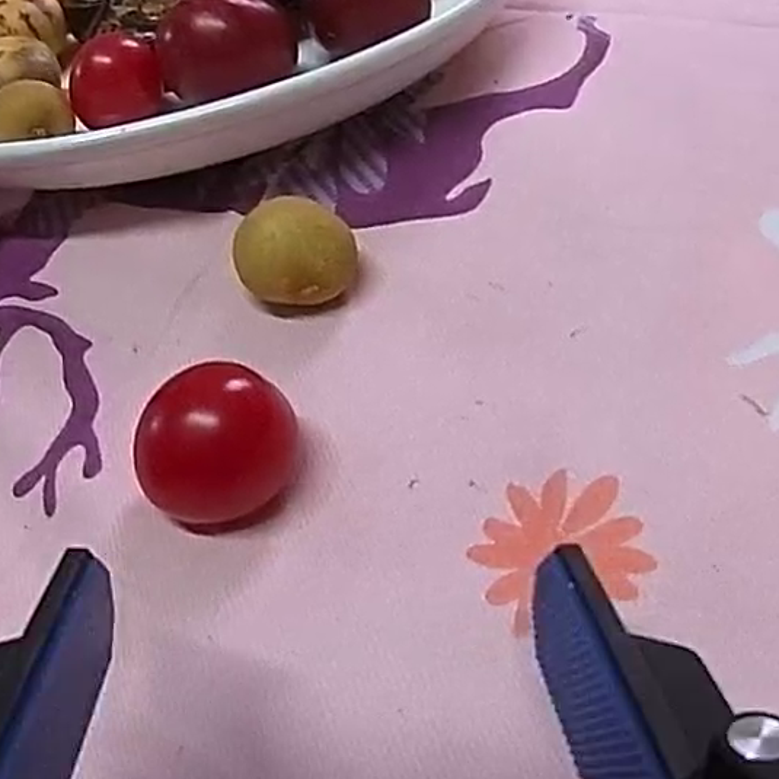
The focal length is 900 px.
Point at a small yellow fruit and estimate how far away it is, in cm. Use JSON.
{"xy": [294, 252], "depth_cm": 20.0}
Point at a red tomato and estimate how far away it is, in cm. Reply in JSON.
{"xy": [213, 456], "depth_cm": 16.1}
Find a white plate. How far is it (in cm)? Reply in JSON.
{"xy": [254, 114], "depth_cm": 21.7}
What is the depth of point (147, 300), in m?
0.222
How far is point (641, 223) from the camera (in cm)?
20.9
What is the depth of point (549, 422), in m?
0.175
